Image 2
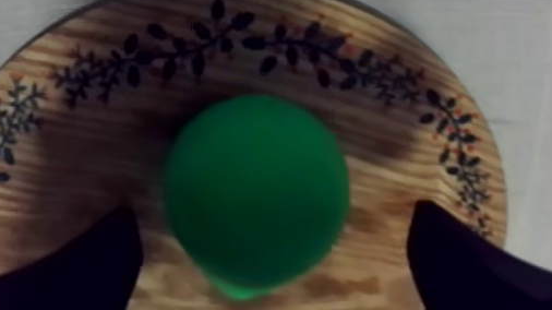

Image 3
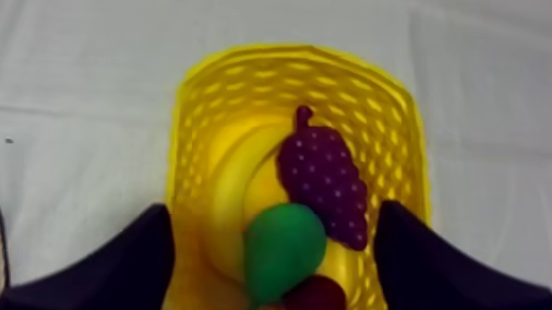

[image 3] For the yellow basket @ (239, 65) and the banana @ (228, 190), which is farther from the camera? Checking the yellow basket @ (239, 65) against the banana @ (228, 190), the farther from the camera turns out to be the banana.
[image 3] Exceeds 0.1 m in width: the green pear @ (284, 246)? no
